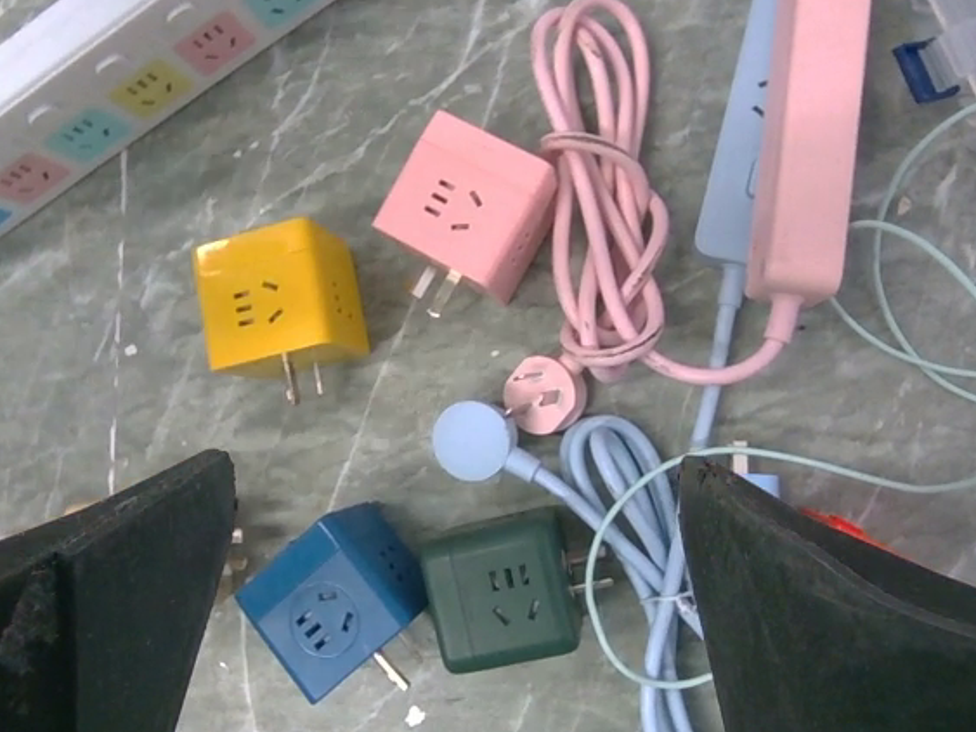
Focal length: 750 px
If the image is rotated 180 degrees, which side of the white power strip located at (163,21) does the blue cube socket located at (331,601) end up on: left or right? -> left
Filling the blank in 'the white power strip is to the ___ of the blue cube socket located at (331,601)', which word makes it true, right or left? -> left
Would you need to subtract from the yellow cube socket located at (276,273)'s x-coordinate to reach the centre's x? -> no
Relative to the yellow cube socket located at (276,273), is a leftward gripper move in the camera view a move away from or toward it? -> toward
